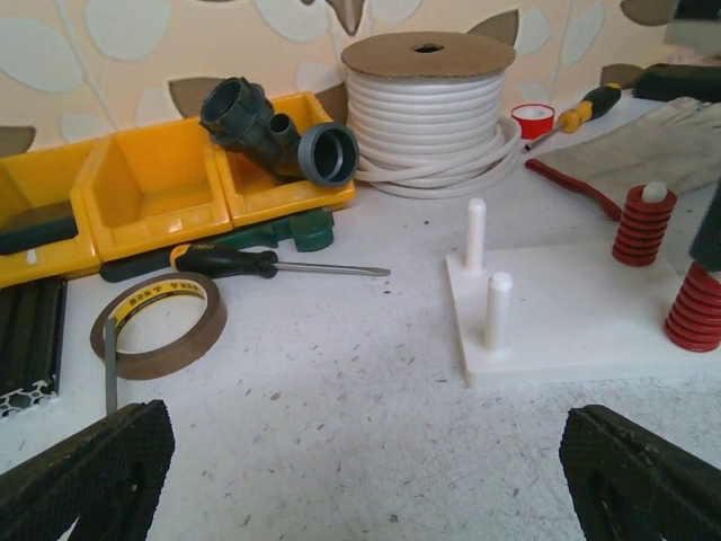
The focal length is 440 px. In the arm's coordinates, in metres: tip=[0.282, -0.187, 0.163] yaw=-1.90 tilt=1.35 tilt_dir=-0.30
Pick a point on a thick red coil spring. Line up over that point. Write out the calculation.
Thick red coil spring: pixel (644, 220)
Spot straight below the gripper: below the picture
Offset right in the picture ~ 0.177 m
Offset up in the picture ~ 0.205 m
Picture right, in the arm's axes = (cos(yaw), sin(yaw)) = (cos(-1.90), sin(-1.90)) = (-0.323, -0.946)
Picture up, in the arm's axes = (-sin(yaw), cos(yaw)) = (0.946, -0.323)
Move = offset right * picture right + offset up * picture up = 0.177 * (-0.323, -0.946) + 0.205 * (0.946, -0.323) = (0.137, -0.234) m
Target = tip + move = (0.282, -0.187) + (0.137, -0.234) = (0.419, -0.421) m
Length of the move = sqrt(0.137**2 + (-0.234)**2) = 0.271 m
Lined up before moving (within 0.02 m)? 0.271 >= 0.02, so no
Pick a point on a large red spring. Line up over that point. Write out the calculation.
Large red spring: pixel (692, 326)
Spot straight below the gripper: below the picture
Offset right in the picture ~ 0.174 m
Offset up in the picture ~ 0.128 m
Picture right, in the arm's axes = (cos(yaw), sin(yaw)) = (cos(-1.90), sin(-1.90)) = (-0.323, -0.946)
Picture up, in the arm's axes = (-sin(yaw), cos(yaw)) = (0.946, -0.323)
Move = offset right * picture right + offset up * picture up = 0.174 * (-0.323, -0.946) + 0.128 * (0.946, -0.323) = (0.065, -0.206) m
Target = tip + move = (0.282, -0.187) + (0.065, -0.206) = (0.347, -0.393) m
Length of the move = sqrt(0.065**2 + (-0.206)**2) = 0.216 m
Lined up before moving (within 0.02 m)? 0.216 >= 0.02, so no
